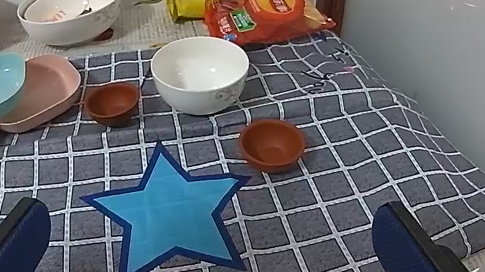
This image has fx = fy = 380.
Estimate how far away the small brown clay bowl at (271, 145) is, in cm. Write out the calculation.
Actual span ≈ 7.1 cm
Edges: (239, 145), (304, 145)
Apparent span = 304 − 239 = 65 px
Distance from the camera = focal length × actual span ÷ apparent span = 380 × 7.1 ÷ 65 = 41.5 cm
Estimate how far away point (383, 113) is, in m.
0.46
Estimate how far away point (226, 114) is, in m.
0.46
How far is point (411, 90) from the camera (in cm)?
62.1
